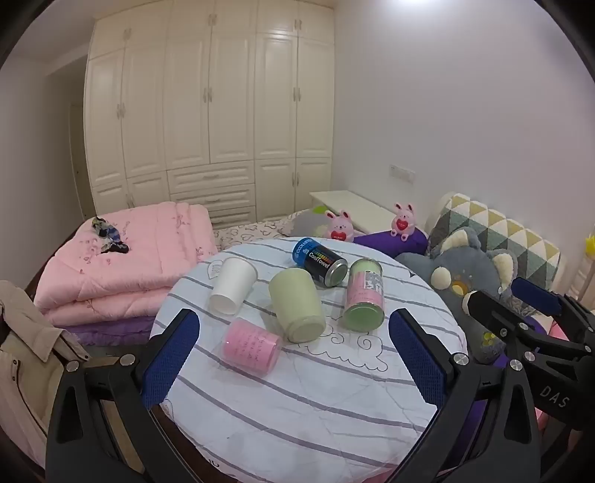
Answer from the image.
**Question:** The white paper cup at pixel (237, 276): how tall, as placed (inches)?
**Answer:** 2.5 in.

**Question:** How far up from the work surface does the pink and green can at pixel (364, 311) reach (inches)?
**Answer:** 2.5 in.

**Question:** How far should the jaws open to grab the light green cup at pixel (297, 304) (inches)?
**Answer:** 2.7 in.

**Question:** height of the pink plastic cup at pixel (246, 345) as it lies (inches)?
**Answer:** 2.2 in.

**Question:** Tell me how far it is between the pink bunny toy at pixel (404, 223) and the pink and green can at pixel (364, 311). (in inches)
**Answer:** 29.9 in.

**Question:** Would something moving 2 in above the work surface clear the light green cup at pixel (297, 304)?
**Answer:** Nope.

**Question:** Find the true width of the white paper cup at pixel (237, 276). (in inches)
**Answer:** 2.3 in.

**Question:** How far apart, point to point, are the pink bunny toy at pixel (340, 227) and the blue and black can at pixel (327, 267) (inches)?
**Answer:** 17.0 in.

